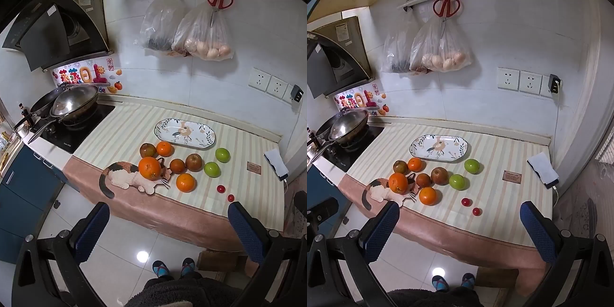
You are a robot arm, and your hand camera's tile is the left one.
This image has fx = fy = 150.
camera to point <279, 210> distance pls 376 mm
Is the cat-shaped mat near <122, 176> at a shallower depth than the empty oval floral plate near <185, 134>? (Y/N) Y
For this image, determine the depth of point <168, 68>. 617 mm
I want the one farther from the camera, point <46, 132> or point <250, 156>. Point <46, 132>
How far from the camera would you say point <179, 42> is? 401 mm
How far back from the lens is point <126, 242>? 1039 mm
